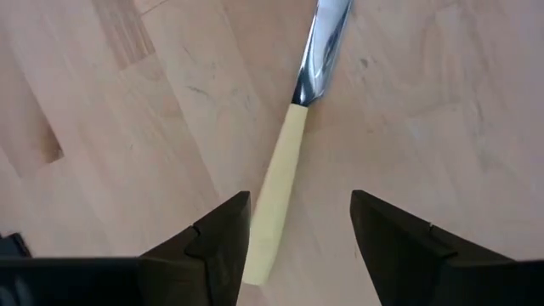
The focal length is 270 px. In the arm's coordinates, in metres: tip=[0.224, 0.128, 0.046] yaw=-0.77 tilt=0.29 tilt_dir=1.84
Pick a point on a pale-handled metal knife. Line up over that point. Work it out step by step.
Pale-handled metal knife: at (280, 178)
Where the gripper would land: (313, 169)
Error right in the picture ≈ -0.015 m
Error up in the picture ≈ -0.002 m
Picture right, in the arm's axes = (cos(yaw), sin(yaw)) = (cos(-0.77), sin(-0.77)) = (0.718, -0.696)
Picture up, in the arm's axes = (-sin(yaw), cos(yaw)) = (0.696, 0.718)
Move = error right × picture right + error up × picture up = -0.015 × (0.718, -0.696) + (-0.002) × (0.696, 0.718) = (-0.012, 0.009) m
New position = tip + move = (0.224, 0.128) + (-0.012, 0.009) = (0.212, 0.137) m
Length of the move = √((-0.012)² + 0.009²) = 0.015 m
Already lined up (within 0.02 m)? 0.015 < 0.02, so yes
